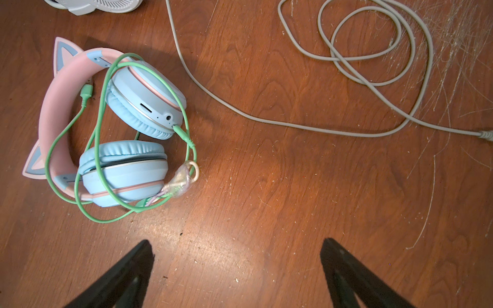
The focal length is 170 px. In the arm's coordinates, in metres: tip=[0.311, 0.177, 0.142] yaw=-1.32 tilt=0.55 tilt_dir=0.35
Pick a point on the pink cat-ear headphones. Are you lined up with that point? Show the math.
Pink cat-ear headphones: at (123, 153)
Going straight down, the gripper lands at: (240, 199)
Gap right in the picture ≈ -0.109 m
Gap up in the picture ≈ 0.053 m
Picture right, in the arm's axes = (cos(yaw), sin(yaw)) = (cos(-1.32), sin(-1.32)) = (0.248, -0.969)
Picture up, in the arm's axes = (-sin(yaw), cos(yaw)) = (0.969, 0.248)
Move = gap right · picture right + gap up · picture up = -0.109 · (0.248, -0.969) + 0.053 · (0.969, 0.248) = (0.024, 0.119) m
Goal = tip + move = (0.311, 0.177) + (0.024, 0.119) = (0.335, 0.296) m
Distance to move = √(0.024² + 0.119²) = 0.121 m
Lined up (within 0.02 m)? 0.121 ≥ 0.02, so no
